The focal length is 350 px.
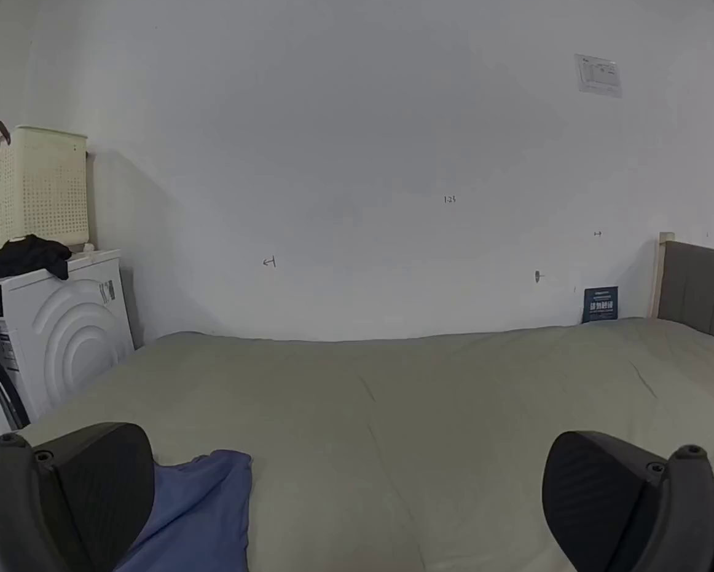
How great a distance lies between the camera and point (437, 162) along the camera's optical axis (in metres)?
1.106

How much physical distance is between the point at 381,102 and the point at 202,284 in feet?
3.052

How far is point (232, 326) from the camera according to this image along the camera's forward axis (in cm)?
127.2

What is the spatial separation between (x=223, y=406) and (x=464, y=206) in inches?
37.64

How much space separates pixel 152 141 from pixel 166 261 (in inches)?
18.97

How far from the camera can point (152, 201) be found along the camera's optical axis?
3.896 feet

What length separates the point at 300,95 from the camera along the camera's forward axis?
107.8 centimetres

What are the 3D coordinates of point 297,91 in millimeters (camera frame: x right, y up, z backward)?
(-208, 673, -1075)

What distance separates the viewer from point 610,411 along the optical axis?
603 mm

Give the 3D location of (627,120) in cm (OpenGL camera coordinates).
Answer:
(108.5, 64.4, -101.1)

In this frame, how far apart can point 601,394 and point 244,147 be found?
4.305ft

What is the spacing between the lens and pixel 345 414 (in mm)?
721

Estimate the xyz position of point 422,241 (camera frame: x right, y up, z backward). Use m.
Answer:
(0.223, 0.151, -1.166)

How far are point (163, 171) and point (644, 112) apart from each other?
196.5cm

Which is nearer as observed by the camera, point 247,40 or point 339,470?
point 339,470

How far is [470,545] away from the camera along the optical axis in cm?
37.5

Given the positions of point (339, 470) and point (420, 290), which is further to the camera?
point (420, 290)

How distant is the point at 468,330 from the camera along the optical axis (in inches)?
48.28

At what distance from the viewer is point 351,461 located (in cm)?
57.0

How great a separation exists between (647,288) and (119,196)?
2246 mm
